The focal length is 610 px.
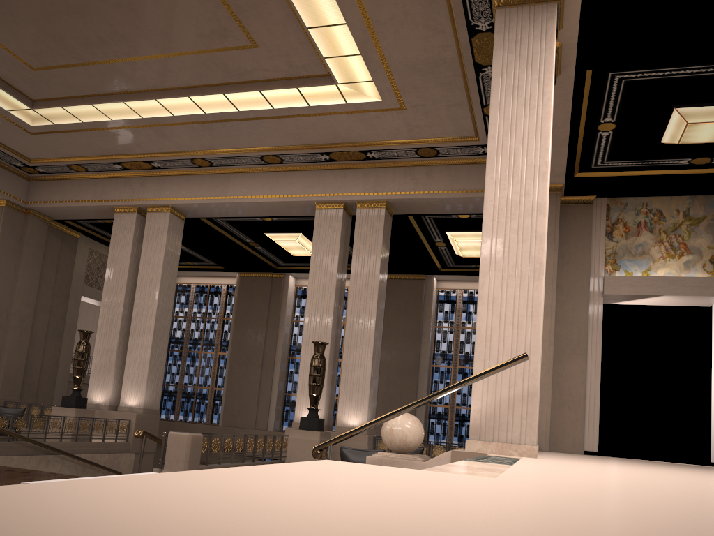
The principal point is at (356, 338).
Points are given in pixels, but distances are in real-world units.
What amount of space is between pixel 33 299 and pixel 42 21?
921 centimetres

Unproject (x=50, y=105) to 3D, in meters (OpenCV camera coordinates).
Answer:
(-6.59, -5.02, 13.21)

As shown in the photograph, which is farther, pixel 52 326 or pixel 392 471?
pixel 52 326

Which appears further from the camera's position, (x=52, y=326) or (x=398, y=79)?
(x=52, y=326)

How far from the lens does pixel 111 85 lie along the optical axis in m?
12.4

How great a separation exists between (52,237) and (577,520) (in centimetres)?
1976

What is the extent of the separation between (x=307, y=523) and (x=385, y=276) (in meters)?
13.8

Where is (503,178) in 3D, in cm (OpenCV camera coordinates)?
(167, -182, 697)

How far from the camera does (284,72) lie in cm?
1134

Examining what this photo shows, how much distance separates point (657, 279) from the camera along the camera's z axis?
1228 cm

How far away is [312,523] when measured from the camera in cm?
102

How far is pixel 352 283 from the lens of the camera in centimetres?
1423

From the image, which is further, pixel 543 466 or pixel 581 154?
pixel 581 154

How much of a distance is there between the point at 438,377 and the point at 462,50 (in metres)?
12.4

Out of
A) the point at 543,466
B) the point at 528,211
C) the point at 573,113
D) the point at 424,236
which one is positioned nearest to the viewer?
the point at 543,466

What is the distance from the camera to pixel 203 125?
44.1 ft

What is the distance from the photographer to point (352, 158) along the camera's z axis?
46.6ft

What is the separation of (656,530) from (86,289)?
2091 cm

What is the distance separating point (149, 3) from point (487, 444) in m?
8.57

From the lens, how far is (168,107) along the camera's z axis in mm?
12762

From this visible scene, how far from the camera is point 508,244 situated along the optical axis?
269 inches

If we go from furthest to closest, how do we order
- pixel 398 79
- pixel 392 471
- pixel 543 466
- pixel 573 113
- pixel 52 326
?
pixel 52 326
pixel 398 79
pixel 573 113
pixel 543 466
pixel 392 471

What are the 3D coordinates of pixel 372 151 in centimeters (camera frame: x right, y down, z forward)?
(35, -419, 1375)
